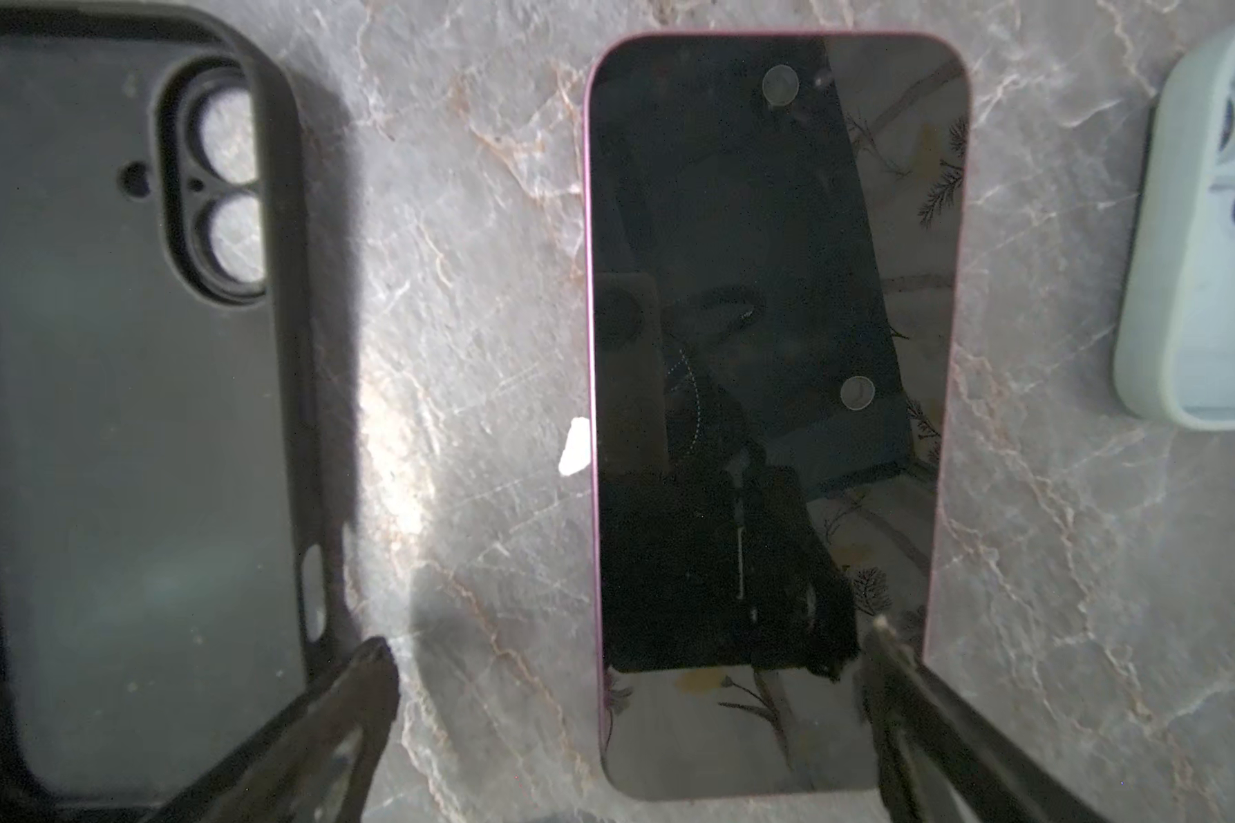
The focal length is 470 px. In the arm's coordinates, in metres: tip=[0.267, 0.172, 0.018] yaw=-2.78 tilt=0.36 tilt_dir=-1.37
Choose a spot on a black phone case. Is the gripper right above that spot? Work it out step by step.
Black phone case: pixel (135, 490)
Going straight down, the gripper lands at: (617, 640)
Error right in the image ≈ -0.099 m
Error up in the image ≈ 0.033 m
Image right, in the arm's axes = (cos(yaw), sin(yaw)) = (cos(-2.78), sin(-2.78)) = (-0.935, -0.354)
Image up, in the arm's axes = (-sin(yaw), cos(yaw)) = (0.354, -0.935)
Move = error right × image right + error up × image up = -0.099 × (-0.935, -0.354) + 0.033 × (0.354, -0.935) = (0.104, 0.004) m
New position = tip + move = (0.267, 0.172) + (0.104, 0.004) = (0.371, 0.176) m
Length of the move = √(0.104² + 0.004²) = 0.104 m
Lined up (within 0.02 m)? 0.104 ≥ 0.02, so no
